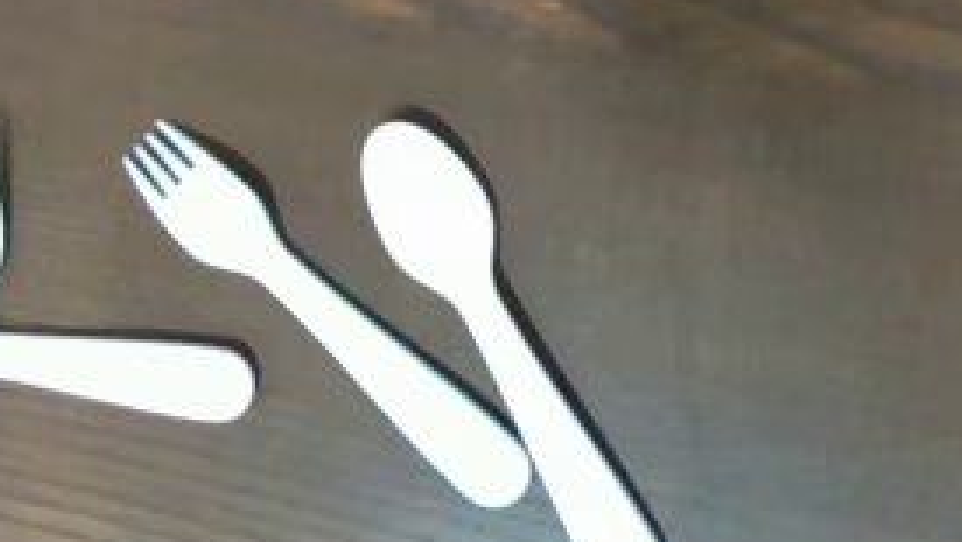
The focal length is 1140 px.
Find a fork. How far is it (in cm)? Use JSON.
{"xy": [218, 218], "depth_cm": 34.7}
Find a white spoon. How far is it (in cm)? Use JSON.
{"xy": [428, 201], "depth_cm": 34.3}
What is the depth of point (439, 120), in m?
0.350
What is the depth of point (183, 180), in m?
0.349
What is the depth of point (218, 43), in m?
0.356
